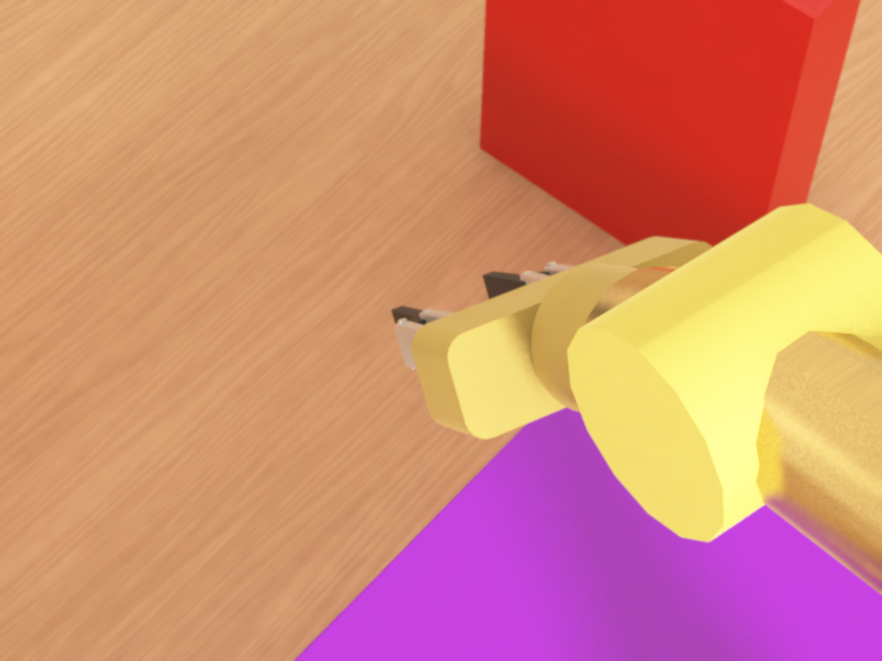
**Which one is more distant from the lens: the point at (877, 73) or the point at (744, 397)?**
point at (877, 73)

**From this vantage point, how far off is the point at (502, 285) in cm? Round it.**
102

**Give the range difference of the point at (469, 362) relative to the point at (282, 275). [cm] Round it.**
-145

